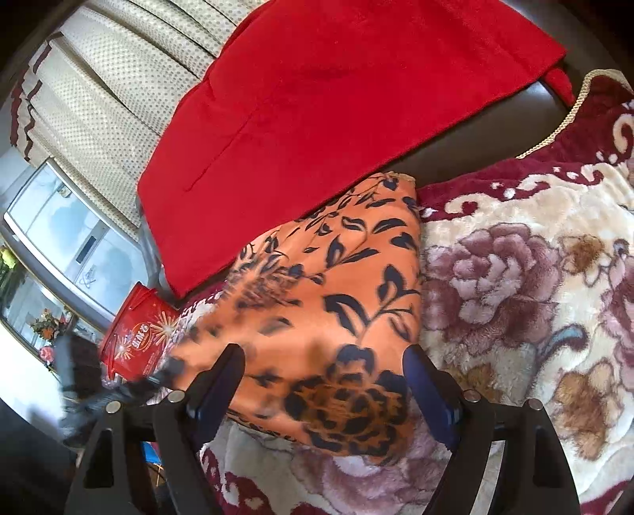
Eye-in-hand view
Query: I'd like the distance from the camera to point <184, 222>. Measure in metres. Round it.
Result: 0.63
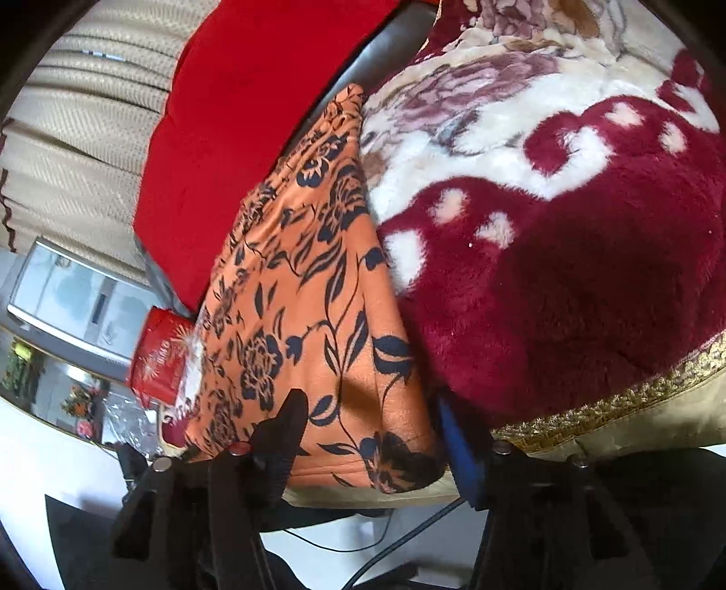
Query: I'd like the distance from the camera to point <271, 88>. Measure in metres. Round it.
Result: 0.40
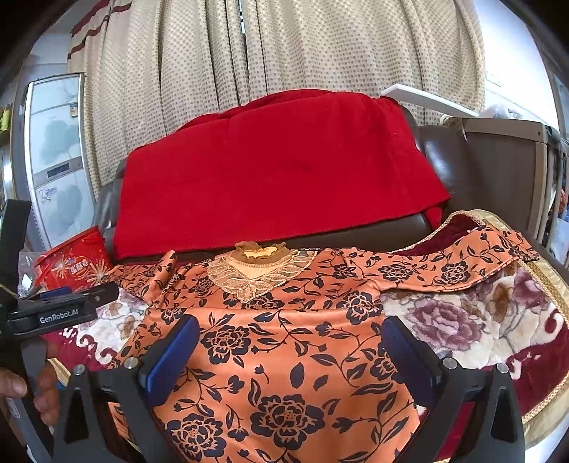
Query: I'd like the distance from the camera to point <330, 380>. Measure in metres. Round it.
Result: 0.13
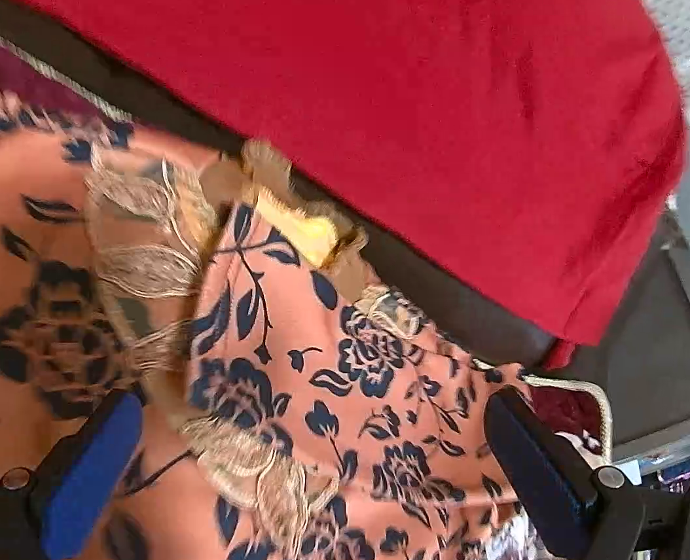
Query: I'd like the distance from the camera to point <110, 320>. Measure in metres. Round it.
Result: 0.15
